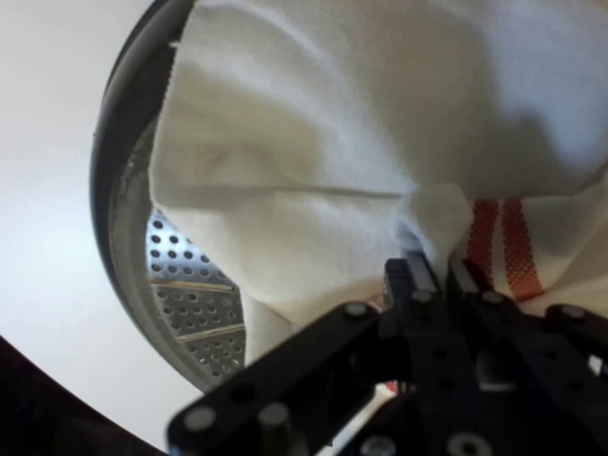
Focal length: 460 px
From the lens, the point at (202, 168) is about 0.178 meters away.
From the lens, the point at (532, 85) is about 0.149 meters away.
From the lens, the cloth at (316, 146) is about 0.169 meters away.
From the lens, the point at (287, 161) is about 0.175 meters away.
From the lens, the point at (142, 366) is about 0.373 meters away.
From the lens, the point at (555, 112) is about 0.150 meters away.
